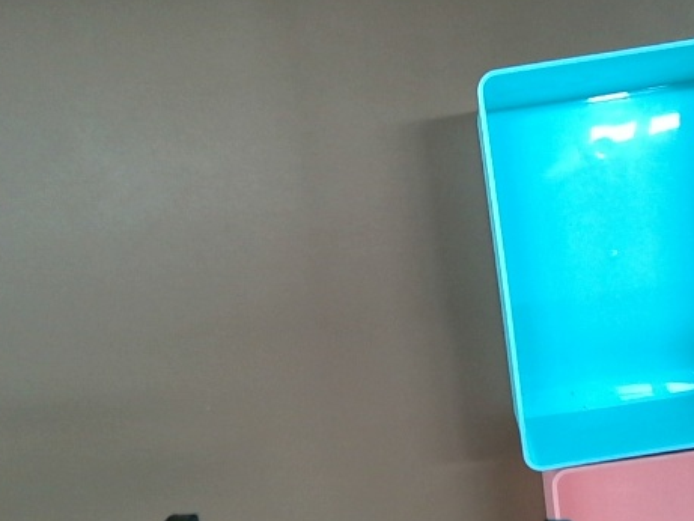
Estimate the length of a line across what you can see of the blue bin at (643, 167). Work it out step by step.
Actual span ≈ 31.9 cm
Edge pixels: (633, 51), (683, 448)
Span in the image = √((683 - 633)² + (448 - 51)²) = 400 px
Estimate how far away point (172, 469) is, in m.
0.593
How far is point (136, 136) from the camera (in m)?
0.541
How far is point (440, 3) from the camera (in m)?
0.521
